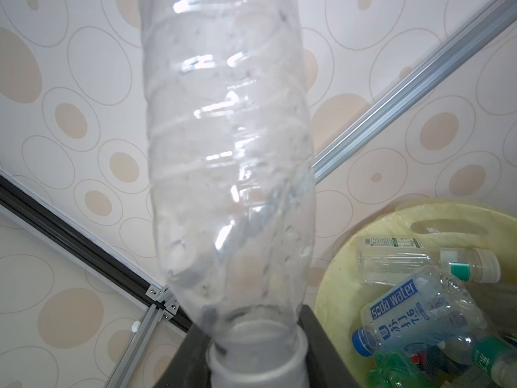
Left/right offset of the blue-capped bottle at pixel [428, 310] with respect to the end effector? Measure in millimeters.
Approximately 189 mm to the right.
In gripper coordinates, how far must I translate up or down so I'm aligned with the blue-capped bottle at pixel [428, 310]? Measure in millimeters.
Move the gripper 128 mm down.
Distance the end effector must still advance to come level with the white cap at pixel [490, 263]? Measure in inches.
Something like 5.8 in.
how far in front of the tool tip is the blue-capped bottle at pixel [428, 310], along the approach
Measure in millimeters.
Roughly 96 mm ahead of the tips.
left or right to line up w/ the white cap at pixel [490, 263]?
From what I can see, right.
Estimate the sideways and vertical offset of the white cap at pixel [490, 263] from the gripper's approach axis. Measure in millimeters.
Move the gripper 301 mm to the right and 116 mm down.
